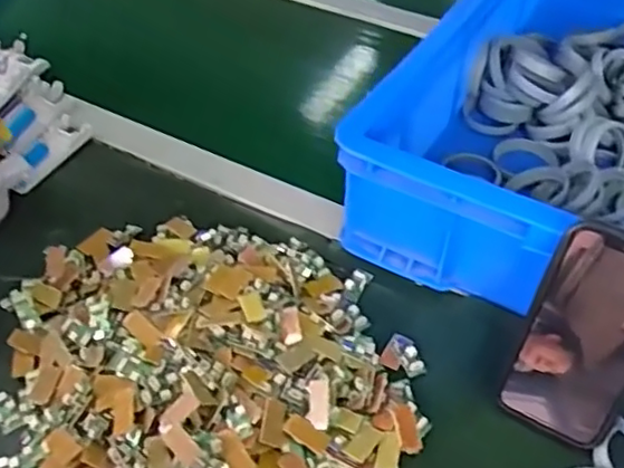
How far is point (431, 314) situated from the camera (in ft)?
1.80

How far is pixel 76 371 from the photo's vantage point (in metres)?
0.49

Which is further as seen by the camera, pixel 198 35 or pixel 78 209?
pixel 198 35

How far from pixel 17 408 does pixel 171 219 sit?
0.21 metres

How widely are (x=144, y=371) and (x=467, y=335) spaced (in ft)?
0.81

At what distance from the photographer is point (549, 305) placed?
0.45m

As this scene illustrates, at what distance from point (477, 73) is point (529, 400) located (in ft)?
1.17

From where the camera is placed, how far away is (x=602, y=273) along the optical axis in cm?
42.4

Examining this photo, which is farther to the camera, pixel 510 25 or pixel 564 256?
pixel 510 25

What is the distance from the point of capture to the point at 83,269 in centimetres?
57.9

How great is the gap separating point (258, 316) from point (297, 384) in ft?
0.20

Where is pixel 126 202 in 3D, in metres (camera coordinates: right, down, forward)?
(-0.175, -0.029, 0.640)

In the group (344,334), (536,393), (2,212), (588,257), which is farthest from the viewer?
(2,212)

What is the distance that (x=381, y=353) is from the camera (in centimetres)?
51.7

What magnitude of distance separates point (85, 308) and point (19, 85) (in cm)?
35.5

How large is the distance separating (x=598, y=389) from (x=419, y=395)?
119 mm

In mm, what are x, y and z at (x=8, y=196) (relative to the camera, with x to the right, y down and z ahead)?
(-283, -35, 629)

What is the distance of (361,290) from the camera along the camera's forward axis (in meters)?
0.57

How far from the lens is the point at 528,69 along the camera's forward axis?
67.2 centimetres

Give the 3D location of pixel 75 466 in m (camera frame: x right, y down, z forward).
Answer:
(-0.160, 0.157, 0.450)

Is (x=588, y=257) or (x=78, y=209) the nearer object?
(x=588, y=257)

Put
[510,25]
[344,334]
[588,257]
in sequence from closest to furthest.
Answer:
[588,257], [344,334], [510,25]

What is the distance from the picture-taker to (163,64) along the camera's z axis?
2.555 feet
